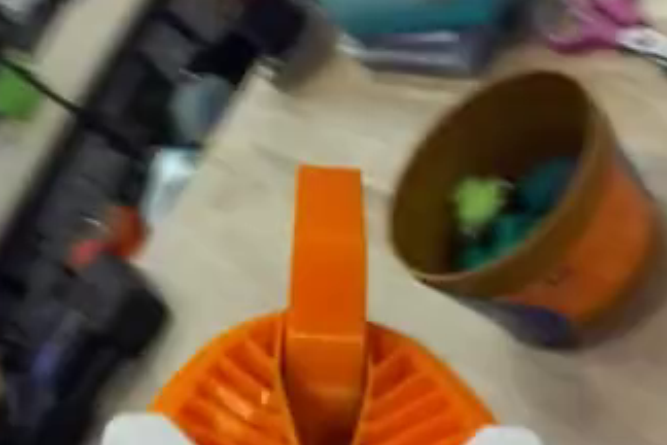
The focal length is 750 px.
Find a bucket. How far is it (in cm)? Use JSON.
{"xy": [552, 287], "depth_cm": 39.7}
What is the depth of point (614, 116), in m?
0.533
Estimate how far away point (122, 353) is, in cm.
83.7
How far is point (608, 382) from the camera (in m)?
0.430
